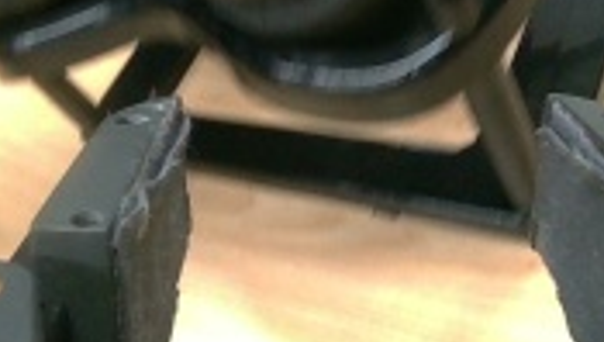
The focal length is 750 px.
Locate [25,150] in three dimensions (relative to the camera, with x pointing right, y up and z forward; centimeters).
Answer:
(-16.9, 1.3, 45.9)

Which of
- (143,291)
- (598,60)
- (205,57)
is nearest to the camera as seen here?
(143,291)

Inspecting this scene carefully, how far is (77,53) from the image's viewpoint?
0.302 meters

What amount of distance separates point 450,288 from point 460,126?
73 millimetres

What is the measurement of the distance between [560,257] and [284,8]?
0.131m

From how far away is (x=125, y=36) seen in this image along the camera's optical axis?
291 millimetres

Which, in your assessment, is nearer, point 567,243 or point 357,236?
point 567,243

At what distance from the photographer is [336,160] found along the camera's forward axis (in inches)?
12.77

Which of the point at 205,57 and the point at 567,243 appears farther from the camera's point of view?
the point at 205,57

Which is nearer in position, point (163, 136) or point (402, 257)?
point (163, 136)

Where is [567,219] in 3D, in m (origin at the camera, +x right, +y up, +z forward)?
(0.033, -0.006, 0.093)

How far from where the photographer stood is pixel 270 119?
1.219 feet

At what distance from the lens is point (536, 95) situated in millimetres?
298

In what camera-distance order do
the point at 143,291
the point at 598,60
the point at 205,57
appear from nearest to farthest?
the point at 143,291 < the point at 598,60 < the point at 205,57

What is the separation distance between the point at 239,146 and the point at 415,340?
13.0 cm

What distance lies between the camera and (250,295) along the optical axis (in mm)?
320

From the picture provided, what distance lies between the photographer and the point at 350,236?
0.314 m

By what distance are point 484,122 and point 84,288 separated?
183mm

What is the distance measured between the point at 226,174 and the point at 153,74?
9.6 cm

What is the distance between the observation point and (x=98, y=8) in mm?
290

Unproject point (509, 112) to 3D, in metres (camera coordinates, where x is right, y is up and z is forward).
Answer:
(0.064, 0.018, 0.231)

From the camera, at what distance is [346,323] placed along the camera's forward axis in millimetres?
292
